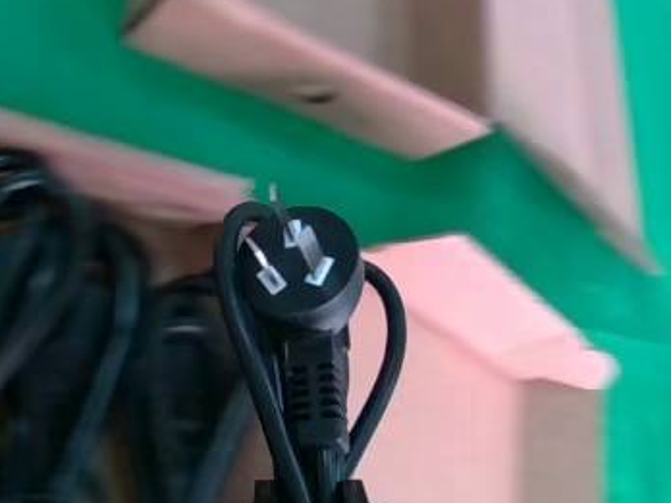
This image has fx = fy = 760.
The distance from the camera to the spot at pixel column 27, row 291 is 0.224 m.
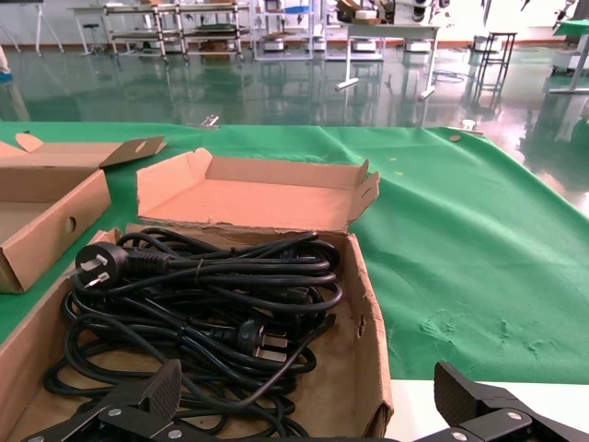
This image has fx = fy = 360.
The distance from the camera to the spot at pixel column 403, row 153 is 0.615 m.
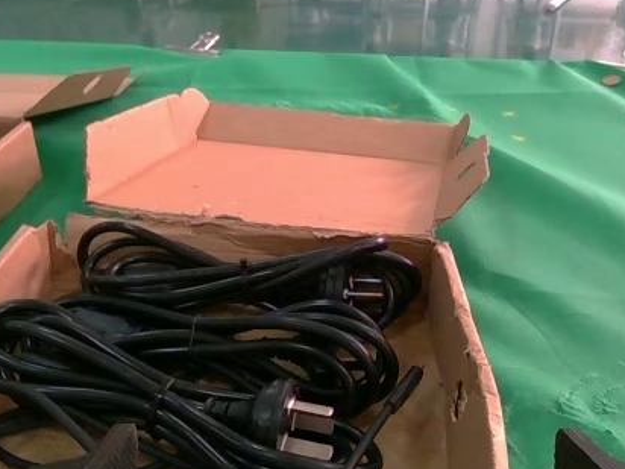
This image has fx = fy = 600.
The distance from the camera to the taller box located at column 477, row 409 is 0.243 m.
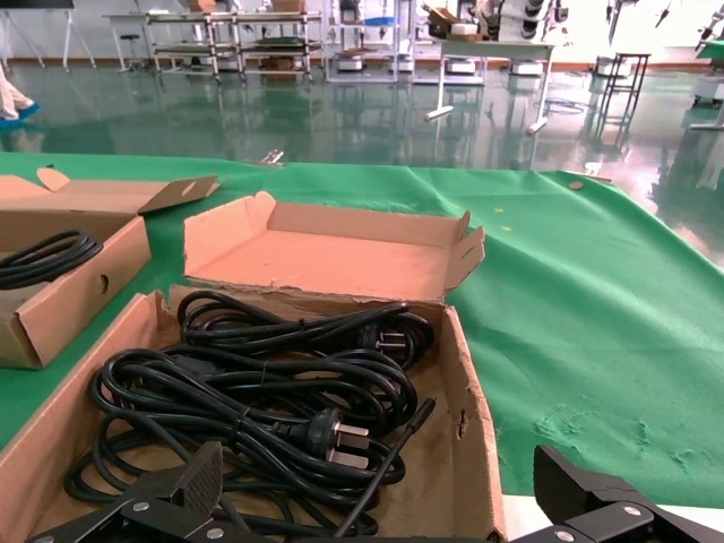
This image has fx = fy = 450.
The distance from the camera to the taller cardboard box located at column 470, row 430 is 0.252 m.
